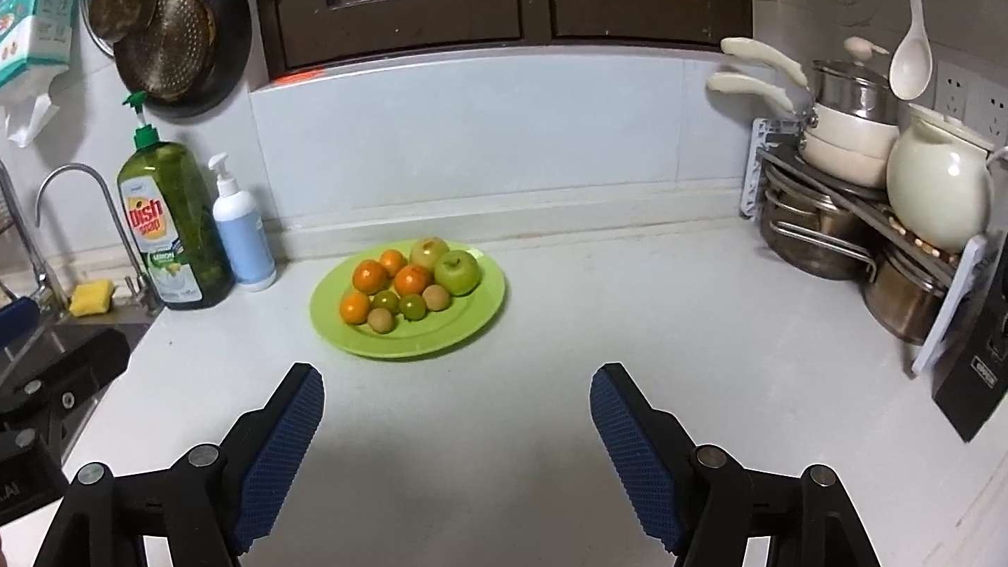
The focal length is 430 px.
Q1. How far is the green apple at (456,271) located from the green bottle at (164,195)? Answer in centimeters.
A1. Close to 36.2 cm.

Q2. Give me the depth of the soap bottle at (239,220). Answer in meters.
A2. 0.487 m from the camera.

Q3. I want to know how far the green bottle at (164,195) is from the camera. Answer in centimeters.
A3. Around 42.9 cm.

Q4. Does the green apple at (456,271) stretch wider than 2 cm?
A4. Yes.

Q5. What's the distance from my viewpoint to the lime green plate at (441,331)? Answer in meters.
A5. About 0.424 m from the camera.

